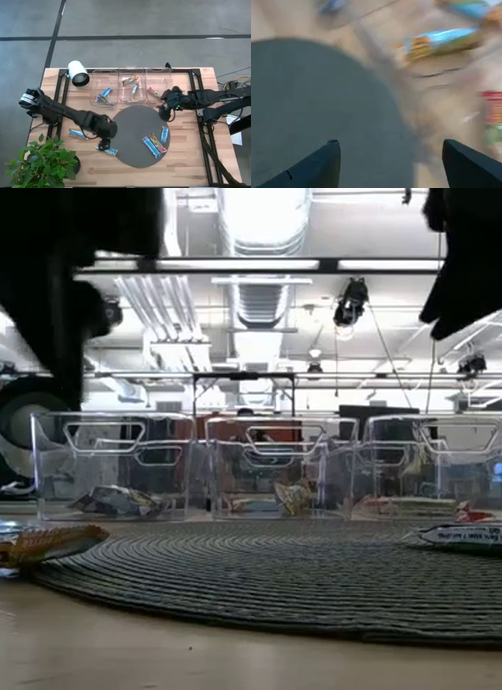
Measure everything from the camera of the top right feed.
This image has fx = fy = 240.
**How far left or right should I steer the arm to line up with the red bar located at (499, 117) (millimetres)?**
Right by 137 mm.

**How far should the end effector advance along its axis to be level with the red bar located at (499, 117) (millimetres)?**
164 mm.

